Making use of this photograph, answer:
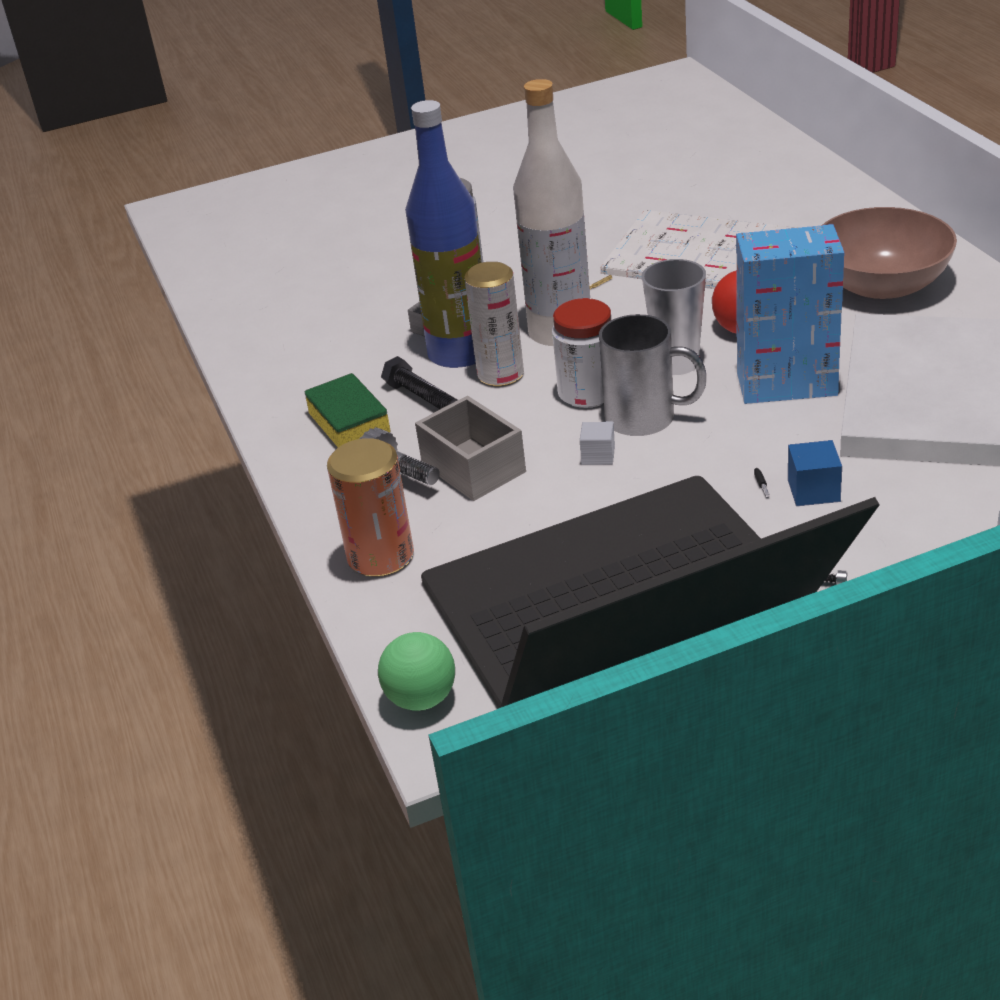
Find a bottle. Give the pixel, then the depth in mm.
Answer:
[548, 218], 1623 mm

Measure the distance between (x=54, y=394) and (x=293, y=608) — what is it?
930 millimetres

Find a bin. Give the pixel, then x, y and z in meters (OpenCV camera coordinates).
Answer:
[471, 436], at (-0.030, -0.068, 1.589)

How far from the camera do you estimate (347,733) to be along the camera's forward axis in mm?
2224

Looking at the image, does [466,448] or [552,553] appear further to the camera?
[466,448]

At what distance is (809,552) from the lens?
1.21 meters

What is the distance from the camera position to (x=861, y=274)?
1676 mm

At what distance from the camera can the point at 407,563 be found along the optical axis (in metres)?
1.43

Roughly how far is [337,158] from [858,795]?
1.43 metres

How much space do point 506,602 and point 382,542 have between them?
134mm

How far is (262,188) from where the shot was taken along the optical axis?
7.025 ft

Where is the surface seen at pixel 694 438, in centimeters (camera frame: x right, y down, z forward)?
(20.3, -6.4, 155.4)

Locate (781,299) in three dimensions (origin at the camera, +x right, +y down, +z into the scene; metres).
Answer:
(0.287, -0.204, 1.515)

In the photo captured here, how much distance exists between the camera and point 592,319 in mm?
1562

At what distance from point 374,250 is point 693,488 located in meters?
0.68

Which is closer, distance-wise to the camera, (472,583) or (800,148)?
(472,583)

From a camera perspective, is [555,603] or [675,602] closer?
[675,602]

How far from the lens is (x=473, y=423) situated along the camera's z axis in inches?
61.91

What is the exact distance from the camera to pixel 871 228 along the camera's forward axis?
1.79 meters
